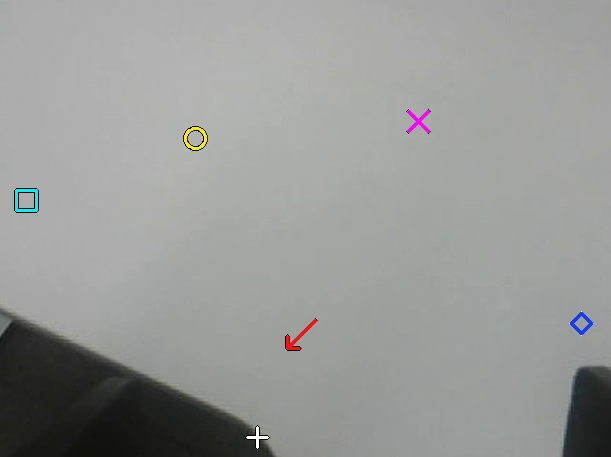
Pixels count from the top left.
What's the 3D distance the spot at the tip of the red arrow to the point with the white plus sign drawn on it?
4.3 centimetres
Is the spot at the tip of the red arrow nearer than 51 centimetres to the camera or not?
Yes
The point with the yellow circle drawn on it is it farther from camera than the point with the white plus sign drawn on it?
Yes
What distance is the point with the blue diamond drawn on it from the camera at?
37.7 centimetres
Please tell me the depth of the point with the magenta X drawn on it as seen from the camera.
44.5 centimetres
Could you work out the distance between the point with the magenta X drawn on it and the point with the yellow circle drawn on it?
11.5 centimetres
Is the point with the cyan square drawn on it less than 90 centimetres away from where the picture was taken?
Yes
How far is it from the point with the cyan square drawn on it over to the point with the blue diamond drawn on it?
27.1 centimetres
